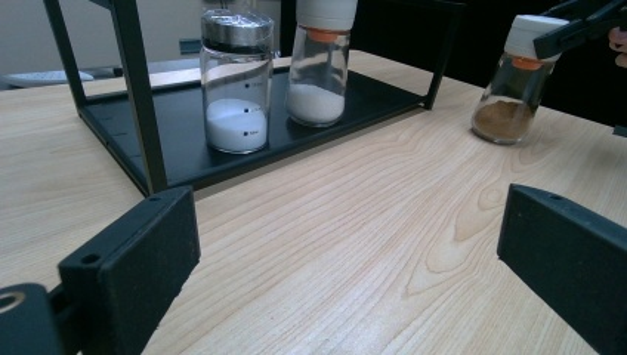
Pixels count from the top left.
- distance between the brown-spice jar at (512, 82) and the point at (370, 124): 19.1 cm
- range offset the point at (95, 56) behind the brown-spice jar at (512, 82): 107.5 cm
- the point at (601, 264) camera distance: 6.7 cm
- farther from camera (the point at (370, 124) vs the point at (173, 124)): the point at (370, 124)
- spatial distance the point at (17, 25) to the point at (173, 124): 146.8 cm
